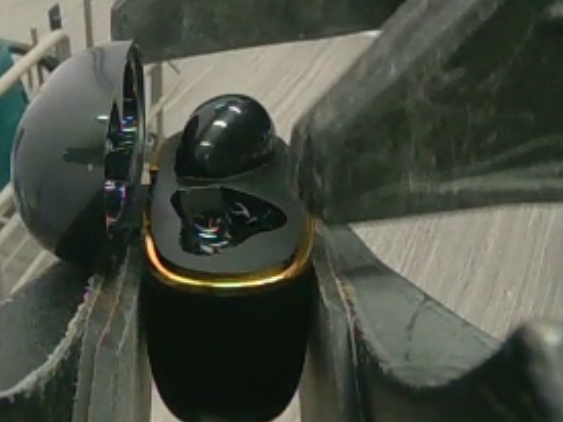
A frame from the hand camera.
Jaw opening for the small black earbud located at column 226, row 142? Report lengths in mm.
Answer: A grasp on the small black earbud located at column 226, row 142 requires a jaw opening of about 15mm.
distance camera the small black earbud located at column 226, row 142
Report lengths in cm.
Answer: The range from the camera to the small black earbud located at column 226, row 142 is 12.2cm.
